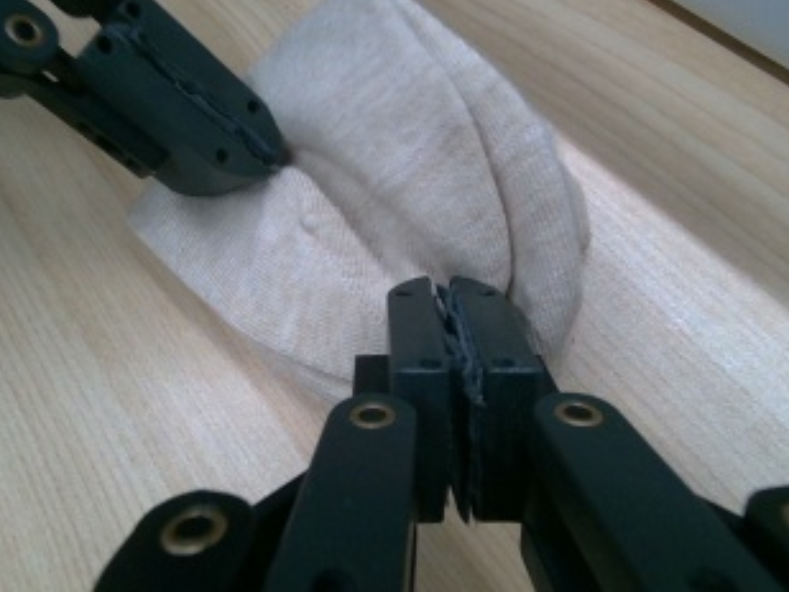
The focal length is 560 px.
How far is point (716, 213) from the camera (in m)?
0.12
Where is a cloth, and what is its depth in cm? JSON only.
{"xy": [425, 190], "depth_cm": 9.6}
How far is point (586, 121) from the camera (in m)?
0.13
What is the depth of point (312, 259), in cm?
10.7
